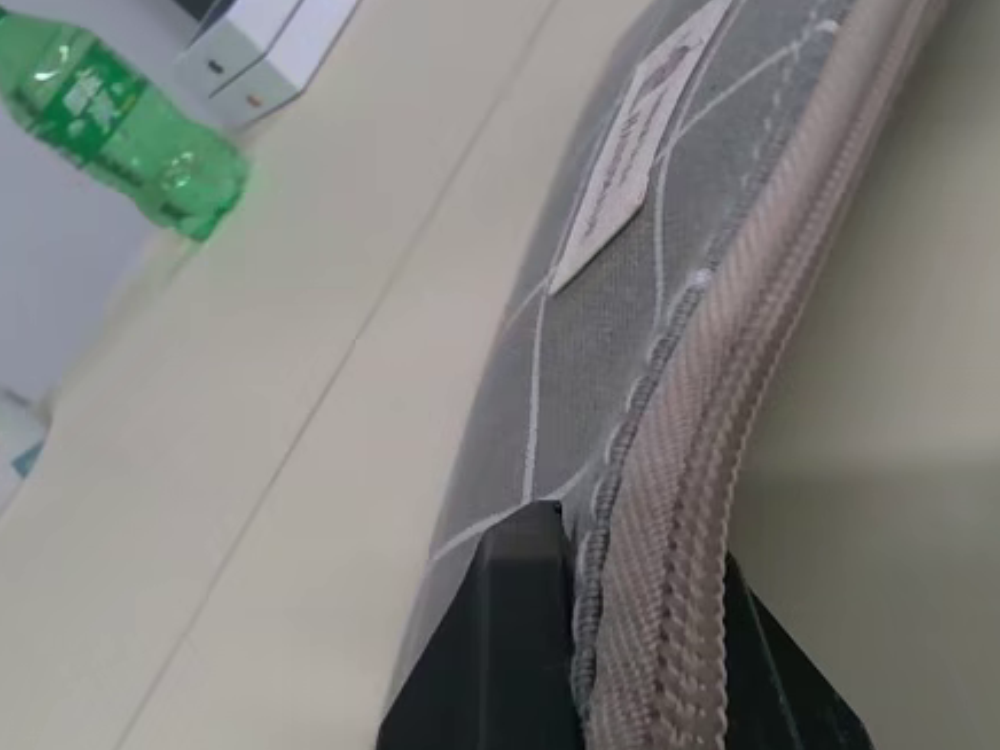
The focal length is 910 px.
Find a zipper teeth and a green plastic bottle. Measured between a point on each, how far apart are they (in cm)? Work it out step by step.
Zipper teeth: at (693, 620), depth ≈ 6.3 cm
Green plastic bottle: at (72, 92), depth ≈ 44.2 cm
Difference in the image plane ≈ 29.2 cm
Depth difference = 44.2 - 6.3 = 37.9 cm
Distance = √(difference in the image plane² + depth difference²) = √(29.2² + 37.9²) = 47.8 cm
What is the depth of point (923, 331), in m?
0.134
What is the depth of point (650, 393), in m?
0.075
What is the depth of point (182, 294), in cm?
47.4
